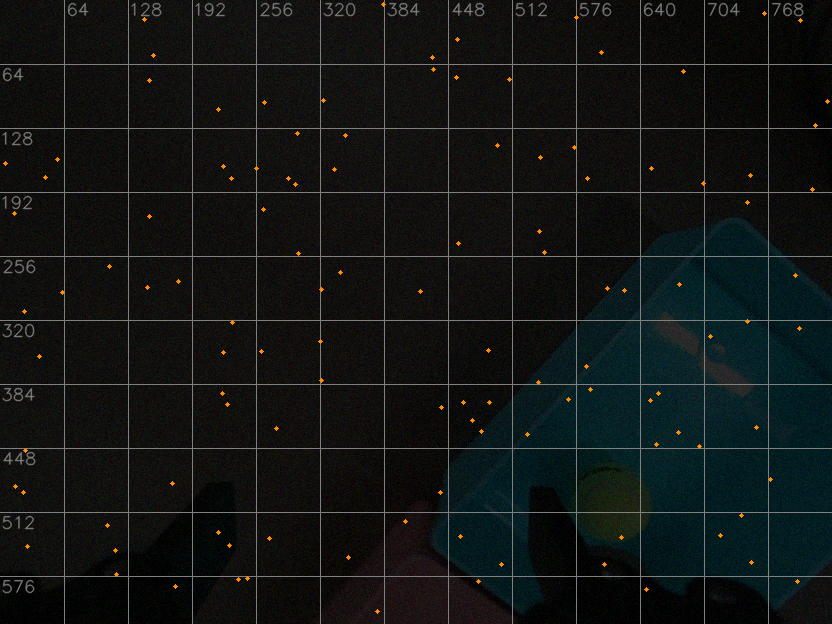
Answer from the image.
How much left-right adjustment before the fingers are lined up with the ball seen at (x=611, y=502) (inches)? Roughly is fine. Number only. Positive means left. -7
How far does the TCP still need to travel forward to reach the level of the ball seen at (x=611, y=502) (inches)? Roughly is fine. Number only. 9
